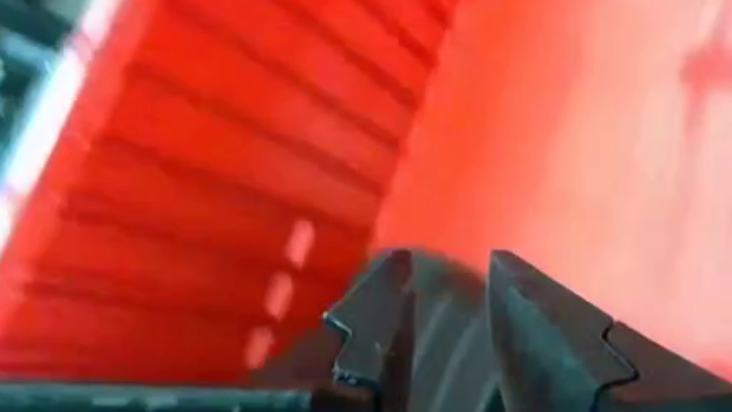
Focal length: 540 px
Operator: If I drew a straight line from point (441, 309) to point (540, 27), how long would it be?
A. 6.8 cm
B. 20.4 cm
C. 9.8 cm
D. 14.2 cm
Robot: B. 20.4 cm
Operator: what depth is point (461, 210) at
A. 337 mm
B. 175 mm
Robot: A. 337 mm
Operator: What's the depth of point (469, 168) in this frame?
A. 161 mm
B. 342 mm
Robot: B. 342 mm
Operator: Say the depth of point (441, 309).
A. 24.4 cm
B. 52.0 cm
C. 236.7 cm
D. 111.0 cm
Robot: A. 24.4 cm
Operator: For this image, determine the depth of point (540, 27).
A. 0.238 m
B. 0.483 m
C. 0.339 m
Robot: C. 0.339 m
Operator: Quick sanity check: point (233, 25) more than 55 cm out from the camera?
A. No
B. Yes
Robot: A. No
